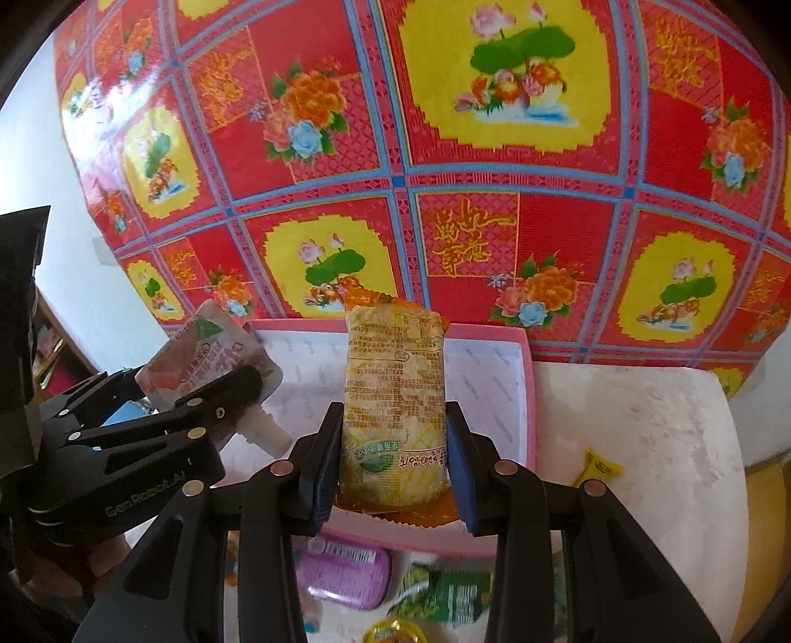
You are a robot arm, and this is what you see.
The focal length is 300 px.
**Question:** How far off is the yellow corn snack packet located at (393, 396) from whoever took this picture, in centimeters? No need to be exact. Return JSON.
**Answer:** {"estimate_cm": 11}

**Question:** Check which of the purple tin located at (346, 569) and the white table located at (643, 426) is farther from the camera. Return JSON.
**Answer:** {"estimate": "white table"}

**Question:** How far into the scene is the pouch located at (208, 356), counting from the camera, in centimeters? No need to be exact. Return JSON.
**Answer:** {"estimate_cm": 15}

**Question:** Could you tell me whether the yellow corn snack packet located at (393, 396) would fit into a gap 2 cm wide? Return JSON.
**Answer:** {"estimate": false}

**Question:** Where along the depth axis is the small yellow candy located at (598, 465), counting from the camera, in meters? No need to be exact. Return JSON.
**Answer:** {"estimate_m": 0.15}

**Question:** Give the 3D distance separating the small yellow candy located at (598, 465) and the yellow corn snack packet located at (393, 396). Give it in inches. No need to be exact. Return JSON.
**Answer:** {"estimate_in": 6}

